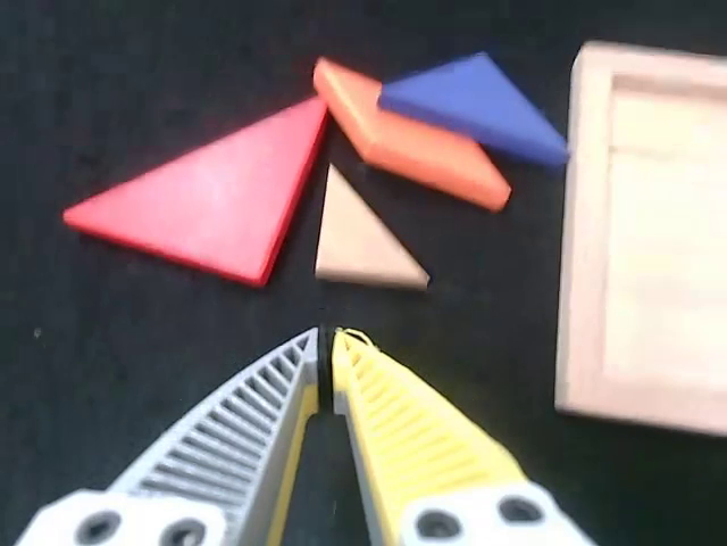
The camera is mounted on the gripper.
Say the depth of the blue triangle near (470, 100). About 6.8 in.
In three-dimensional space, how far apart are the blue triangle near (470, 100) and the small tan triangle near (361, 245)? About 2.4 in.
Please report the distance between the lens and the spot at pixel (428, 429). About 3.8 in.
Estimate how far the spot at pixel (591, 390) lies from the big red triangle near (210, 199) in the physical scene. About 5.2 in.
I'm wondering how far the spot at pixel (220, 150) is from the spot at pixel (593, 57). About 5.3 in.
Estimate depth: the big red triangle near (210, 199). About 6.7 in.
Measured from the camera, is the spot at pixel (591, 390) farther than the spot at pixel (101, 157)? Return a boolean. False
Tell me the distance between the spot at pixel (101, 157) and the spot at pixel (428, 429). About 5.7 in.
